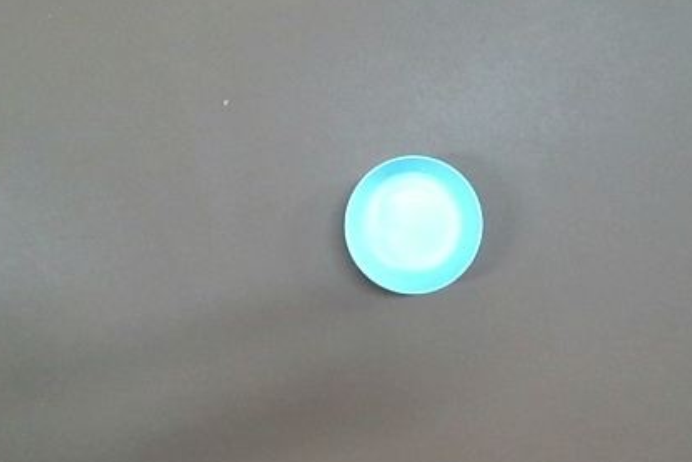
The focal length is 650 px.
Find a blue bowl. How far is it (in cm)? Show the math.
Pixel: (414, 224)
Opposite edges: (412, 155), (412, 294)
Span in the image = 294 - 155 = 139 px
Real span ≈ 12.5 cm
Distance = focal length × real span / span in the image = 650 × 12.5 / 139 = 58.5 cm
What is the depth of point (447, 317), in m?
0.623
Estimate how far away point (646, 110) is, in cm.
58.7
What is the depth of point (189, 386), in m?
0.637
